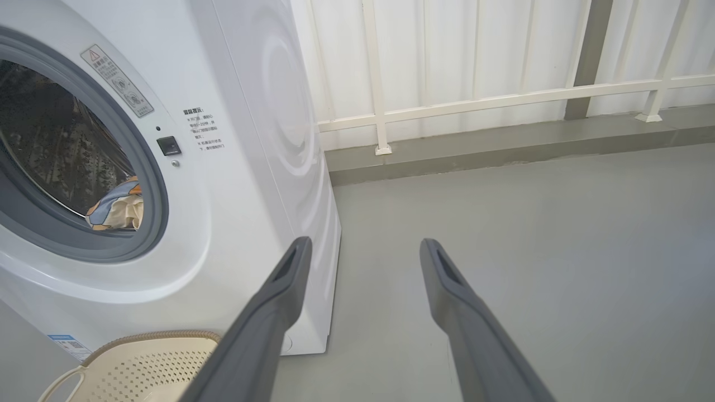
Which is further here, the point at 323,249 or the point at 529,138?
the point at 529,138

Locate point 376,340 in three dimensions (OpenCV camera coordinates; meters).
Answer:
(0.036, 0.270, 0.508)

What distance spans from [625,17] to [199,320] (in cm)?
152.1

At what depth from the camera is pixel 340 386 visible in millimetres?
450

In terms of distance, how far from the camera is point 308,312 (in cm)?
43.1

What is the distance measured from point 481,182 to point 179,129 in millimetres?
879

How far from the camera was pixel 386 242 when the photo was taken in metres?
0.744

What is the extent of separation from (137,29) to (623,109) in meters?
1.551

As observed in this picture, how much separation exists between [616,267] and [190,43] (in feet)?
2.645

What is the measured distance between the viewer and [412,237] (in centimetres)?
74.8

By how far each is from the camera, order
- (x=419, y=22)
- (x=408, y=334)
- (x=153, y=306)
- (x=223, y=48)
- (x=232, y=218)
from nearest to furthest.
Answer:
(x=223, y=48), (x=232, y=218), (x=153, y=306), (x=408, y=334), (x=419, y=22)

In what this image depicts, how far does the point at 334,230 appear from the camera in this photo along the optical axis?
0.718m

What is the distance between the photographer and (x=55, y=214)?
1.370 ft

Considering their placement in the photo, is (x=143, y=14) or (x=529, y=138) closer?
(x=143, y=14)

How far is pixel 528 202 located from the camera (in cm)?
78.6

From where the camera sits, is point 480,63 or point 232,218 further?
point 480,63

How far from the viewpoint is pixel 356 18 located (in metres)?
0.890

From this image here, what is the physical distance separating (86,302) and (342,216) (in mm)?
616

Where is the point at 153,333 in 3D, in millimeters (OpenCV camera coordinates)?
(-357, 238, 459)

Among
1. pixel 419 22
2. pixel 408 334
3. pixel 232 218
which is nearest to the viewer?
pixel 232 218

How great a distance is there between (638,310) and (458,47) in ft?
2.942

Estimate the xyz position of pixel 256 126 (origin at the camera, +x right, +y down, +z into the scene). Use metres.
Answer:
(-0.123, -0.087, 0.331)

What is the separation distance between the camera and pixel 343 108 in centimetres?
104.0
